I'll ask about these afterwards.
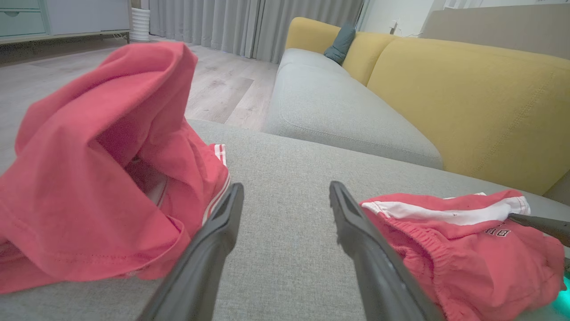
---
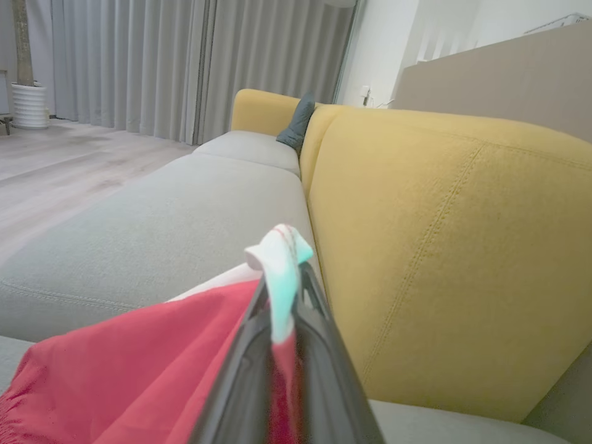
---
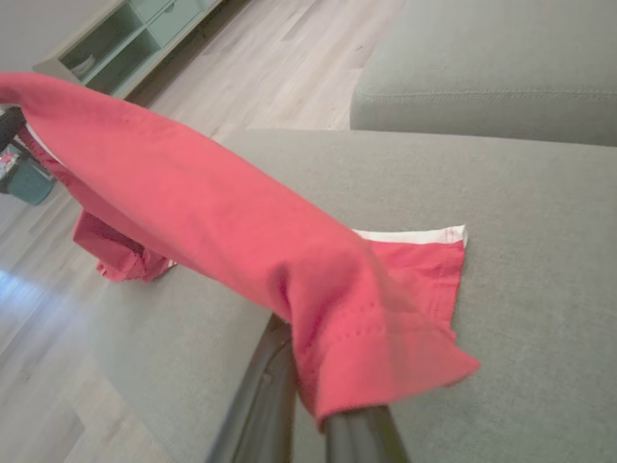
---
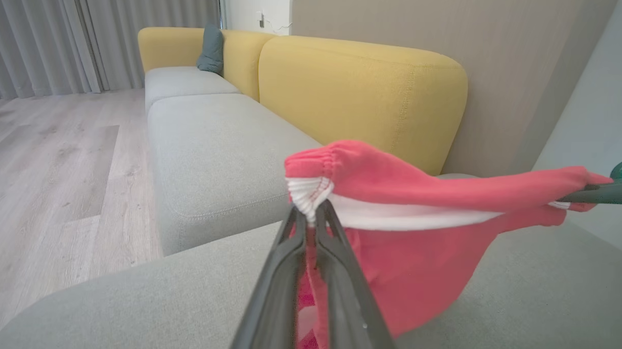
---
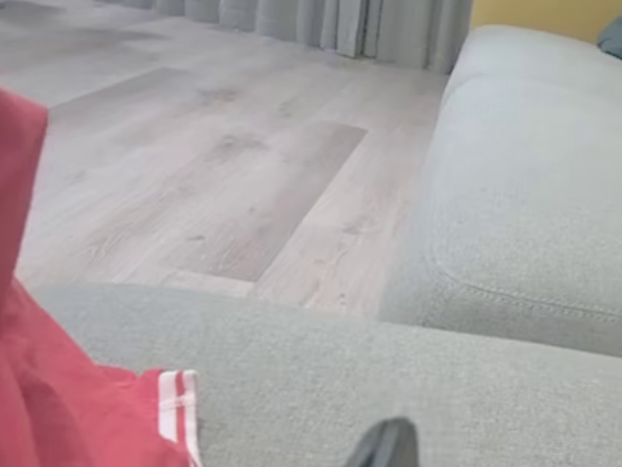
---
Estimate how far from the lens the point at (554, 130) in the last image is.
Approximately 105.1 centimetres.
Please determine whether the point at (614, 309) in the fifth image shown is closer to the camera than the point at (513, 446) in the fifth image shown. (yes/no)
no
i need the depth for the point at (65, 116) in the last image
It's about 215.9 centimetres away.
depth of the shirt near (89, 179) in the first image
I'd say 10.9 centimetres.
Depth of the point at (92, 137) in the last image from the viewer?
About 202.3 centimetres from the camera.
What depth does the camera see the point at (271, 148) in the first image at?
The point at (271, 148) in the first image sits about 38.2 centimetres away.
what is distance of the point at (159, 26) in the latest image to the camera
Somewhere near 365.1 centimetres.
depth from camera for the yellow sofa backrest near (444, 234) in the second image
34.7 centimetres from the camera.
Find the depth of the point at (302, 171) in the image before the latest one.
Its depth is about 9.2 centimetres.
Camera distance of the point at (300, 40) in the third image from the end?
Looks like 181.2 centimetres.
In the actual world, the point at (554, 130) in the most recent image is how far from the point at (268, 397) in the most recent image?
The distance is about 80.7 centimetres.
